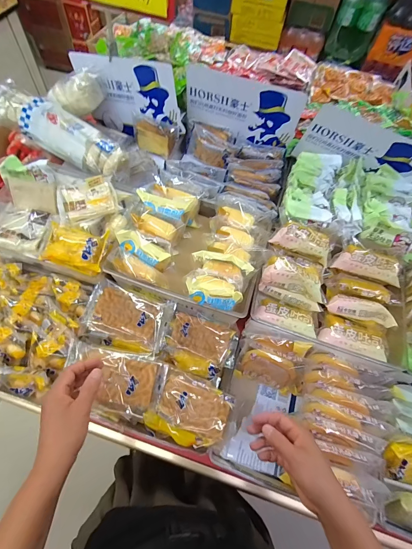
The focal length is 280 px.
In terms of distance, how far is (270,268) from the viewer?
55.9 centimetres

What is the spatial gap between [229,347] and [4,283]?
1.615 feet

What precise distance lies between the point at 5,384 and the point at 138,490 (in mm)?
310

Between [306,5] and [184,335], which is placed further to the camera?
[306,5]

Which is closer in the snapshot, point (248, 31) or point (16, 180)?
point (16, 180)

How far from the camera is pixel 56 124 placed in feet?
2.112

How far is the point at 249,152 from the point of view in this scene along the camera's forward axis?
0.754 metres

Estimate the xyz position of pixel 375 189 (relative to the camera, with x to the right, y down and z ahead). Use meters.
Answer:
(0.401, -0.202, 0.673)

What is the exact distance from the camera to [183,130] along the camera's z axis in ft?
2.472

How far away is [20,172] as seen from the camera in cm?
60.2

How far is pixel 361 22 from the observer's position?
4.541 ft

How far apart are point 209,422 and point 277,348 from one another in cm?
18.5

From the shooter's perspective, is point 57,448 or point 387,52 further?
point 387,52

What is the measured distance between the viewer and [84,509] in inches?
26.22

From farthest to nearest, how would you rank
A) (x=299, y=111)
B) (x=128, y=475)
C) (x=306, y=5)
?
(x=306, y=5) → (x=299, y=111) → (x=128, y=475)

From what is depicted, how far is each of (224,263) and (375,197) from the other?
0.415 m

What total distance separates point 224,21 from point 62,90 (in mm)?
1363

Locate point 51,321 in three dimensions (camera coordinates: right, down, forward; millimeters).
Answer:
(-299, 90, 547)

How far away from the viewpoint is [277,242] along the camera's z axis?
61.2 cm

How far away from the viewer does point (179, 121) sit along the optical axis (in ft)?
2.401

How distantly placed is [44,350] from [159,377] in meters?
0.225

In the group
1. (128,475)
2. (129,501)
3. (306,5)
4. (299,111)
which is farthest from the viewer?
(306,5)

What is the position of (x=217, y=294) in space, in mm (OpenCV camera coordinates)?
(21, 36, 518)
